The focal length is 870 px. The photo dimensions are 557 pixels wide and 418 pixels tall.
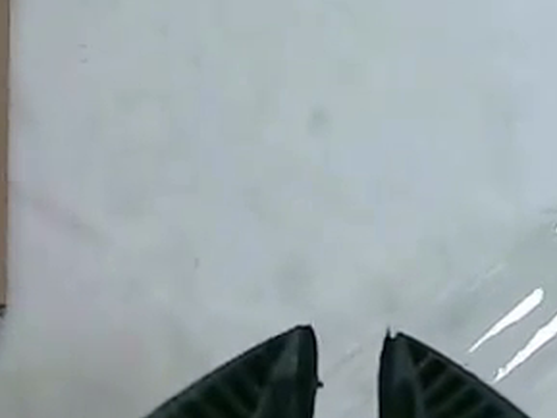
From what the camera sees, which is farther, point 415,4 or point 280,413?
point 415,4

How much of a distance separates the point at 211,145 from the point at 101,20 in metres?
0.056

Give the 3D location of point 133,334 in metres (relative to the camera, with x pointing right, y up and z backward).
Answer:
(-0.039, -0.034, -0.243)

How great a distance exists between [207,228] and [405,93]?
0.227ft

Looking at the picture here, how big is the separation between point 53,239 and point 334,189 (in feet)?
0.267

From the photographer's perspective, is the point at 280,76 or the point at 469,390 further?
the point at 280,76

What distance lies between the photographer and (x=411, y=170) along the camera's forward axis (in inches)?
9.58

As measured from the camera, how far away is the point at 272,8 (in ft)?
0.877

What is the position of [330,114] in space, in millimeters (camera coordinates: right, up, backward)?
(15, 28, -253)

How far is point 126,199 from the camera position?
25.5 centimetres

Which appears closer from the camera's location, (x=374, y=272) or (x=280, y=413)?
(x=280, y=413)

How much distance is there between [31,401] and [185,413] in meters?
0.147

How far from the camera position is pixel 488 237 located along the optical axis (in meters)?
0.233

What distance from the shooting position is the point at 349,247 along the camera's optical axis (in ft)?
0.786

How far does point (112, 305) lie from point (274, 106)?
2.87 inches

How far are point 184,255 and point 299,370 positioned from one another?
127 mm

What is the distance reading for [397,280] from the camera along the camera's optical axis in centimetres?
23.4

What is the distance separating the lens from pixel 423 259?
0.235m

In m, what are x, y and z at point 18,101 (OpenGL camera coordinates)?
(-0.077, 0.032, -0.271)

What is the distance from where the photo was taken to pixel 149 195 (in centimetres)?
25.5

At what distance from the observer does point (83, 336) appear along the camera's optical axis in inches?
9.69
